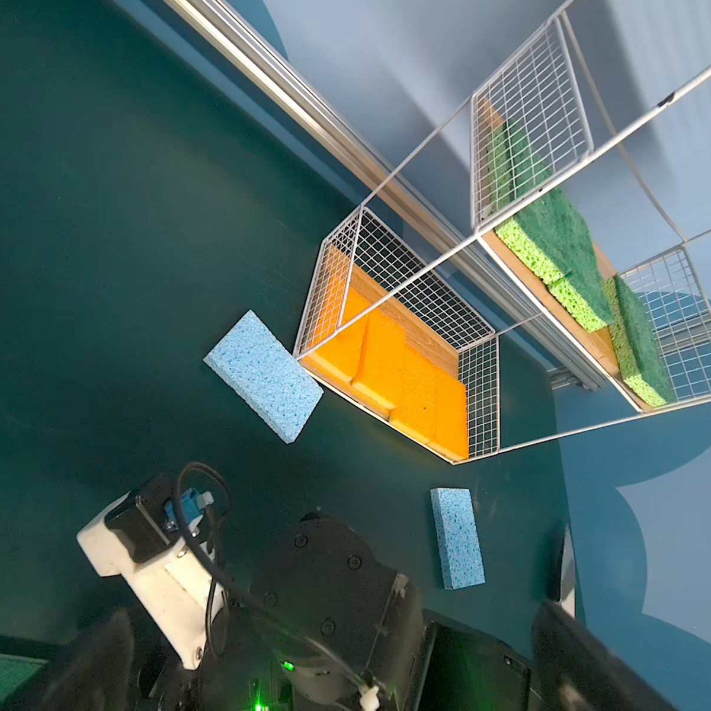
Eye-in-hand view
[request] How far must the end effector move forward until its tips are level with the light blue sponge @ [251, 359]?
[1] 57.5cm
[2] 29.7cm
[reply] [2]
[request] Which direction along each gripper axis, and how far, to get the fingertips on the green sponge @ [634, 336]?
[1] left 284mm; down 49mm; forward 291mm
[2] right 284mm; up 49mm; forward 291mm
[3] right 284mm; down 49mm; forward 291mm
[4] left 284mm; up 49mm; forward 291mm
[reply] [3]
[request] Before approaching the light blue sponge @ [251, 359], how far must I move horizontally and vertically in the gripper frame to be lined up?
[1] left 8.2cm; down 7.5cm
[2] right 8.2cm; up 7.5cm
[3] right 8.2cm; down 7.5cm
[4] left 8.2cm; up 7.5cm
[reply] [1]
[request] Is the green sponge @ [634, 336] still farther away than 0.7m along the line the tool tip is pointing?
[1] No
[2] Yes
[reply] [1]
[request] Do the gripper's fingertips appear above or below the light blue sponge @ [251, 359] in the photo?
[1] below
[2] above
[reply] [1]
